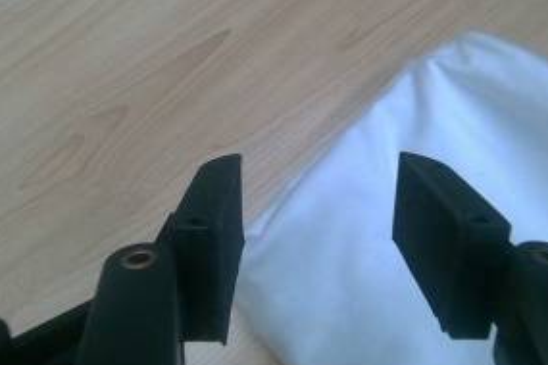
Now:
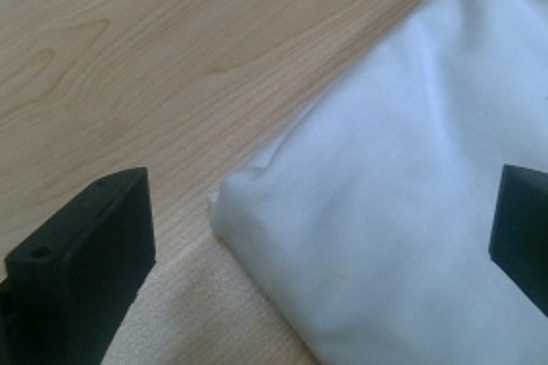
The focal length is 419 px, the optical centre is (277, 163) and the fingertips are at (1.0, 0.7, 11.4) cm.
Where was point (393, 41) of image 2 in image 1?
[361, 125]
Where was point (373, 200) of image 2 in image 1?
[346, 261]
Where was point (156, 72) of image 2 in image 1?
[168, 150]
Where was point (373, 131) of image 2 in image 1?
[346, 201]
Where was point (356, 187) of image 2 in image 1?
[332, 250]
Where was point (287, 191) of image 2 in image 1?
[277, 255]
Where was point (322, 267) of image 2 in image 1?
[304, 318]
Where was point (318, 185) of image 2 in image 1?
[302, 249]
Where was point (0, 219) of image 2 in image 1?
[46, 283]
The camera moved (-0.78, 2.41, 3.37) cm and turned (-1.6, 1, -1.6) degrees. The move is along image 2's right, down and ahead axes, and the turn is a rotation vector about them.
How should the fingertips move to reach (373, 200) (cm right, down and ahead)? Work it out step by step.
Match in image 1: (346, 261)
Lens distortion: small
Without the rotation = (346, 261) rotated by (1.6, -1, 1.6) degrees = (336, 250)
Disparity in y = 250 − 200 = 50 px
Pixels from centre = 250 − 163 = 87 px
Depth = (focal length × move down − pixels from centre × move ahead) / disparity = (419 × 2.41 − 87 × 3.37) / 50 = (1009.79 − 293.19) / 50 = 716.6 / 50 = 14.3 cm
Right of the camera = (x − centre x) × depth / focal length = (373 − 277) × 14.3 / 419 = 3.3 cm
Down from the camera = (y − centre y) × depth / focal length = (200 − 163) × 14.3 / 419 = 1.3 cm
Offset = (right, down, depth) − fingertips = (3.3, 1.3, 14.3) − (1.0, 0.7, 11.4) = (2.3, 0.6, 2.9) cm
Between the fingers? no
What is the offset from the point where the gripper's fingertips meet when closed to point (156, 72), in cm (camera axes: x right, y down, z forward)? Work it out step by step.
Match in image 1: (168, 150)
Lens distortion: small
Without the rotation = (168, 150) rotated by (1.6, -1, 1.6) degrees = (161, 135)
Disparity in y = 135 − 72 = 63 px
Pixels from centre = 135 − 163 = -28 px
Depth = (focal length × move down − pixels from centre × move ahead) / disparity = (419 × 2.41 − (-28) × 3.37) / 63 = (1009.79 − (-94.36)) / 63 = 1104.15 / 63 = 17.5 cm
Right of the camera = (x − centre x) × depth / focal length = (156 − 277) × 17.5 / 419 = -5.1 cm
Down from the camera = (y − centre y) × depth / focal length = (72 − 163) × 17.5 / 419 = -3.8 cm
Offset = (right, down, depth) − fingertips = (-5.1, -3.8, 17.5) − (1.0, 0.7, 11.4) = (-6.1, -4.5, 6.1) cm
Between the fingers? no
